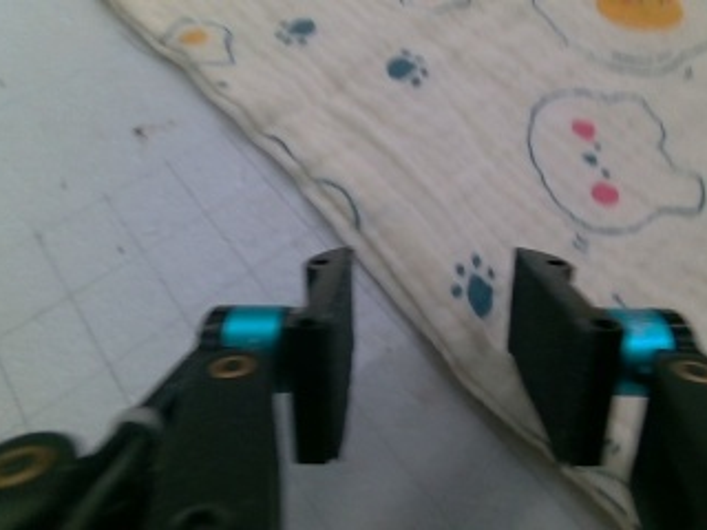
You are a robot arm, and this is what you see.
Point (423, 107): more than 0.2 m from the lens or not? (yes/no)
No

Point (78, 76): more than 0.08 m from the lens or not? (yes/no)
Yes

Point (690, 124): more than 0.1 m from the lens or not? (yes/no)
Yes

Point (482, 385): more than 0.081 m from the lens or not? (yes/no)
Yes

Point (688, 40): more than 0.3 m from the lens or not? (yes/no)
No

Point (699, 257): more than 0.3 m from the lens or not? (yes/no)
No

